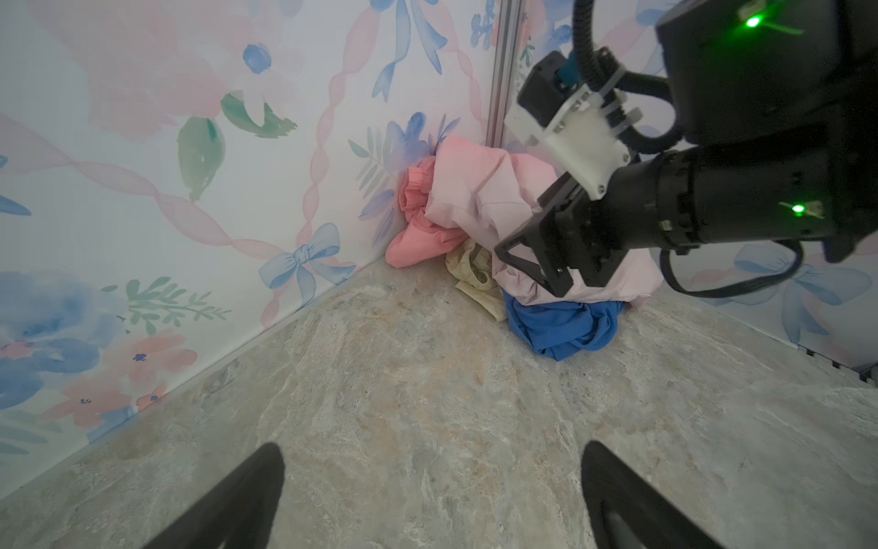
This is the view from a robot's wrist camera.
Distance the end effector must still advance to draw even with the blue cloth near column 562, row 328?
Roughly 11.9 inches.
Left or right of the claw is the blue cloth?
Right.
